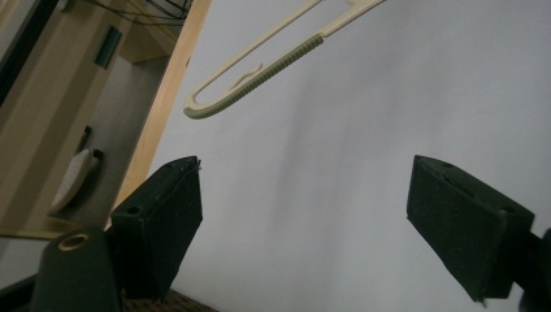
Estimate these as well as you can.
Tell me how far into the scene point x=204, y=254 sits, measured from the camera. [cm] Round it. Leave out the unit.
33
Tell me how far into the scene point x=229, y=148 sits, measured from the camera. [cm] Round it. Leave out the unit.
37
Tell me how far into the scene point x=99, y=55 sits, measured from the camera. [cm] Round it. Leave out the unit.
132
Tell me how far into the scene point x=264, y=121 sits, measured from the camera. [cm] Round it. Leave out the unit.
36
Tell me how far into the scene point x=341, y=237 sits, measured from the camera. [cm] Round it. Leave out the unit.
26
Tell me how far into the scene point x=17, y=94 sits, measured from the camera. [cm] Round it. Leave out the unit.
107
